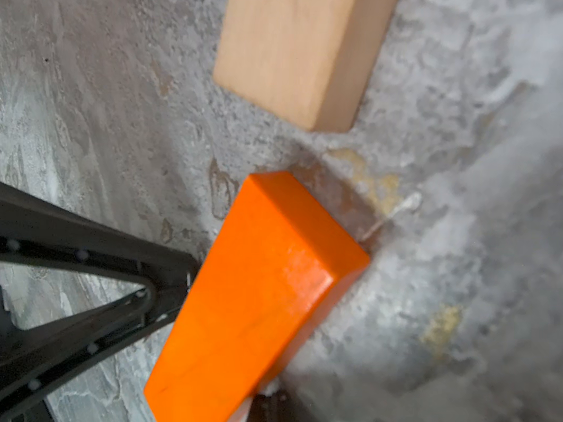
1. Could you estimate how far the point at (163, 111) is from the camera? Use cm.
11.5 cm
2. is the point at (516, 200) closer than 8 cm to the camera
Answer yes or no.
yes
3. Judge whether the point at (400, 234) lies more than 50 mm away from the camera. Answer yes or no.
yes
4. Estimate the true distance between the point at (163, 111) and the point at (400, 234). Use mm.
84 mm
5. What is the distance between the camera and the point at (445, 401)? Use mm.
68 mm
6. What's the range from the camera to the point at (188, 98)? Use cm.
10.6 cm
